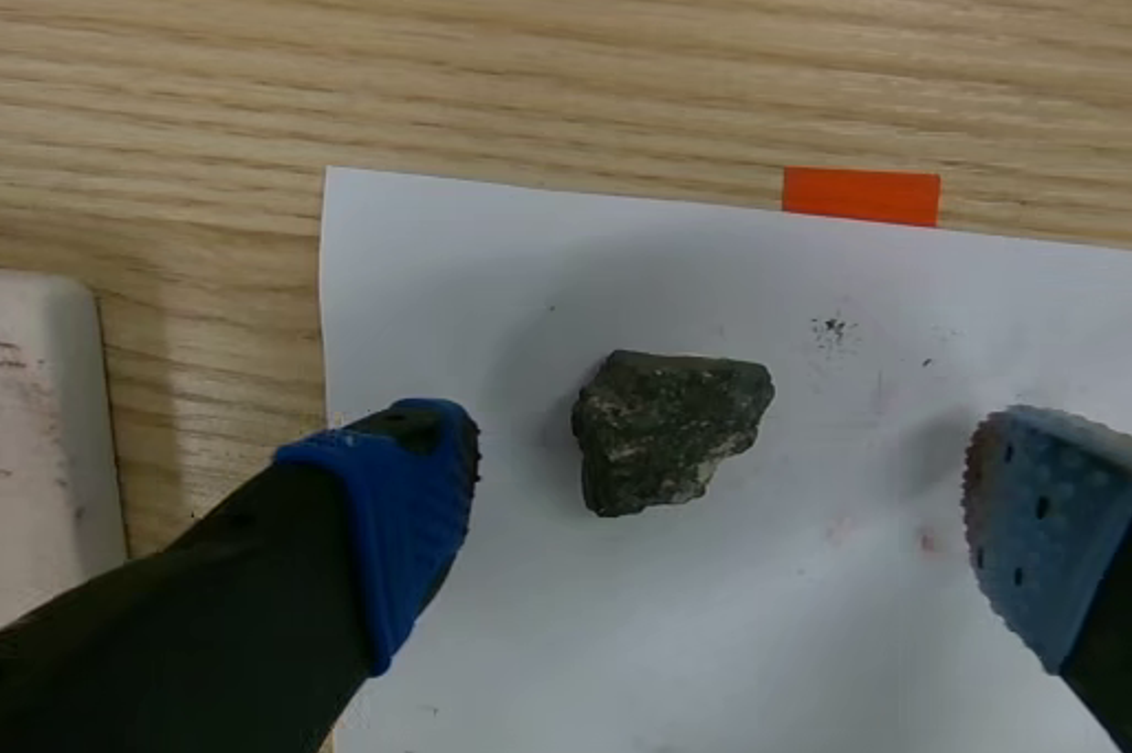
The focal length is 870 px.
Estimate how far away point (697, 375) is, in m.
0.109
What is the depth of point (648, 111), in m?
0.115
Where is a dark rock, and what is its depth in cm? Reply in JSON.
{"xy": [657, 421], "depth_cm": 10.9}
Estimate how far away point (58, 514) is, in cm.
12.1
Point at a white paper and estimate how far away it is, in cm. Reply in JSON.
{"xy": [736, 714], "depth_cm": 14.4}
